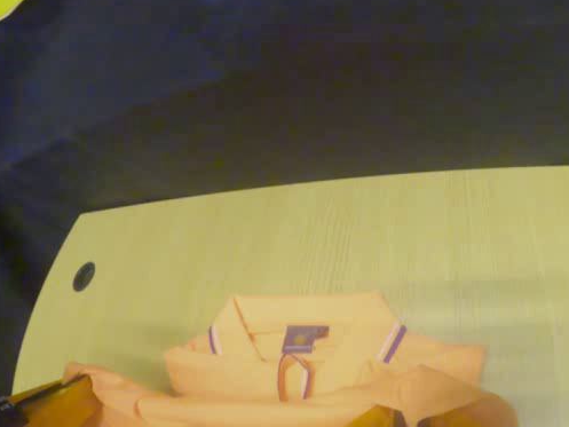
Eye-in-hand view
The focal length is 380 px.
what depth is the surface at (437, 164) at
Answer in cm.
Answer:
37.9 centimetres
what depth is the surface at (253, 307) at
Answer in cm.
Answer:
33.7 centimetres
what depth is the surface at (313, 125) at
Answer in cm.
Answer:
38.7 centimetres
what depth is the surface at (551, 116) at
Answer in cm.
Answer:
28.0 centimetres
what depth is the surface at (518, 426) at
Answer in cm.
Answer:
17.4 centimetres
